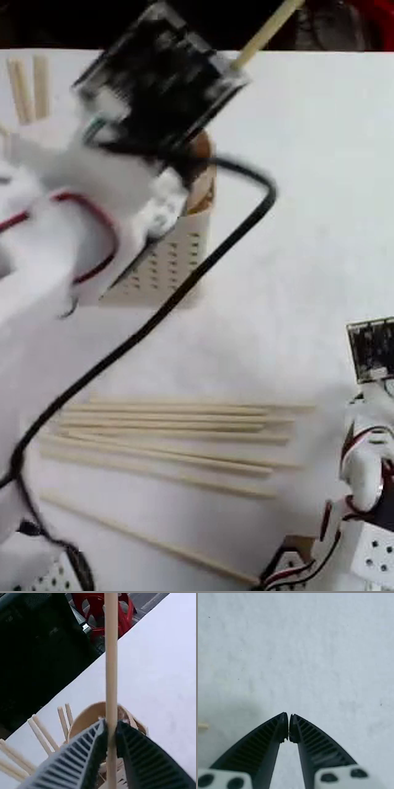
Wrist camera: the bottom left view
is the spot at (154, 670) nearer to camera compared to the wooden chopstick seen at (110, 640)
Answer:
no
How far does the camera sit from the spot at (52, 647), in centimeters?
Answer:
73.7 cm
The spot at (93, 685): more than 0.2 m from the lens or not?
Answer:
yes
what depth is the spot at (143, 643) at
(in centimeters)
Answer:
56.4 cm
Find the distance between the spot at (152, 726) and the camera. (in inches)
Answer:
16.9 in
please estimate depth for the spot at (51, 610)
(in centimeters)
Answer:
66.4 cm
